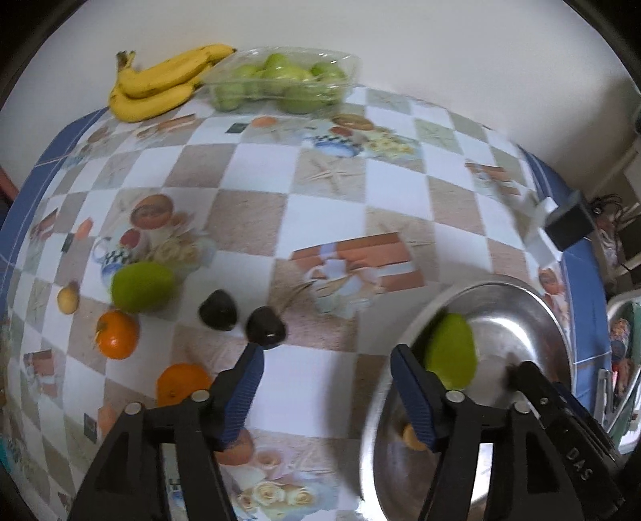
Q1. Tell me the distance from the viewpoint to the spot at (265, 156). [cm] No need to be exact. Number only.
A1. 21

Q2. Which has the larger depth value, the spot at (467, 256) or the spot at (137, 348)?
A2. spot at (467, 256)

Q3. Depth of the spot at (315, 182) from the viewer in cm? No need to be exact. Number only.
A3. 21

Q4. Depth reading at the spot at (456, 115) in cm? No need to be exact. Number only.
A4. 28

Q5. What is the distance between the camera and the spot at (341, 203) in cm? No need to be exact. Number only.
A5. 20

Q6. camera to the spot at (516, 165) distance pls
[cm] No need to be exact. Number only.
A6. 27

